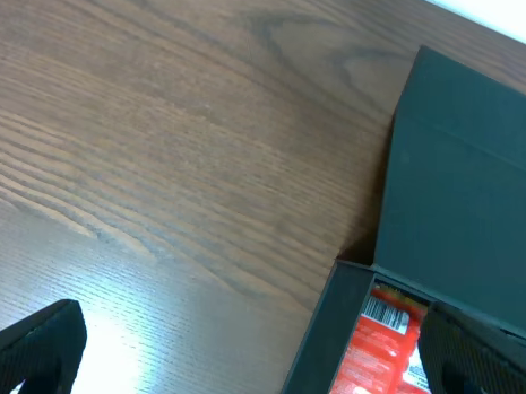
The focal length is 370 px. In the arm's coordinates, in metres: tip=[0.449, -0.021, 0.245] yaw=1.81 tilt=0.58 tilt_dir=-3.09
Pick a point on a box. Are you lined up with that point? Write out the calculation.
Box: pixel (476, 247)
Where the gripper would land: (216, 256)
Offset right in the image ≈ 0.224 m
Offset up in the image ≈ 0.010 m
Image right, in the arm's axes = (cos(yaw), sin(yaw)) = (cos(1.81), sin(1.81)) = (-0.237, 0.972)
Image up, in the arm's axes = (-sin(yaw), cos(yaw)) = (-0.972, -0.237)
Move = offset right × image right + offset up × image up = 0.224 × (-0.237, 0.972) + 0.010 × (-0.972, -0.237) = (-0.063, 0.215) m
Goal = tip + move = (0.449, -0.021) + (-0.063, 0.215) = (0.386, 0.194) m
Distance to move = √((-0.063)² + 0.215²) = 0.224 m
Lined up (within 0.02 m)? 0.224 ≥ 0.02, so no
